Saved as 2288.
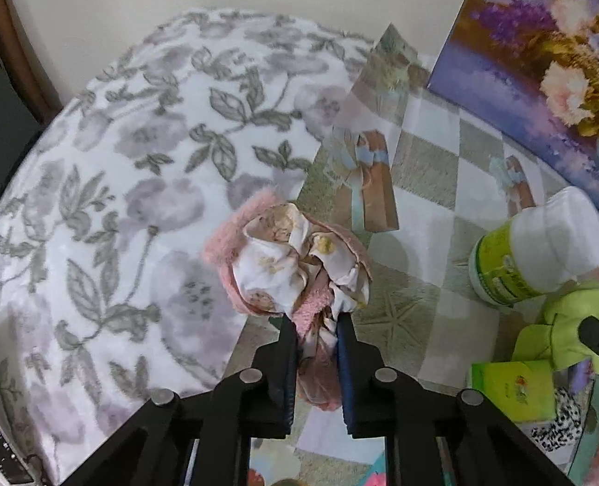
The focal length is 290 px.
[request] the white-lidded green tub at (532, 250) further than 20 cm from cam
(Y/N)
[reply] N
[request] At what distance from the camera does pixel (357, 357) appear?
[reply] roughly 8.1 cm
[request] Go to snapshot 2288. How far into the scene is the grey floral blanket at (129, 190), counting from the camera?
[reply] roughly 19.5 cm
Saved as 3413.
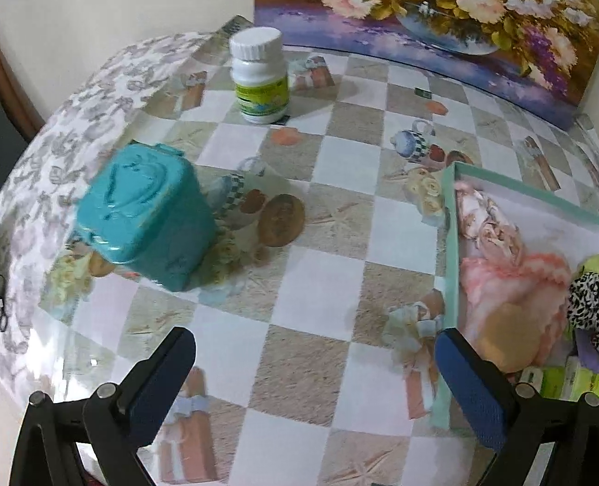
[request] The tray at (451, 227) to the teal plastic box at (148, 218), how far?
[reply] roughly 22.2 cm
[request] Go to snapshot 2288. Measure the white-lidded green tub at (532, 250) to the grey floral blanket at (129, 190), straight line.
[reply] roughly 28.3 cm
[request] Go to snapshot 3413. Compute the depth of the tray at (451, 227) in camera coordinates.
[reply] roughly 21.0 cm
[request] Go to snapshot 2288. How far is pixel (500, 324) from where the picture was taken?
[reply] roughly 17.7 cm
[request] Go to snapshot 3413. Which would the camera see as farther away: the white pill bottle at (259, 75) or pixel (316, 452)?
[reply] the white pill bottle at (259, 75)
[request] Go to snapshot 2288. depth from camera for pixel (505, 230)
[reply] roughly 15.2 cm
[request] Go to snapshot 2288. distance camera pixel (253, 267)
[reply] roughly 10.4 cm
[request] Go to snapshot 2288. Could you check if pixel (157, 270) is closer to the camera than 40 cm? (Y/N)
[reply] Y
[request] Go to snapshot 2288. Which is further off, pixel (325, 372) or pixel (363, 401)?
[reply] pixel (325, 372)
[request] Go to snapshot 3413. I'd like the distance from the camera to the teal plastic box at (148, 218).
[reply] roughly 14.8 cm
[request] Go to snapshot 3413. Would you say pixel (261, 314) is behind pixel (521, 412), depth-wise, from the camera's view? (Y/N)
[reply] Y
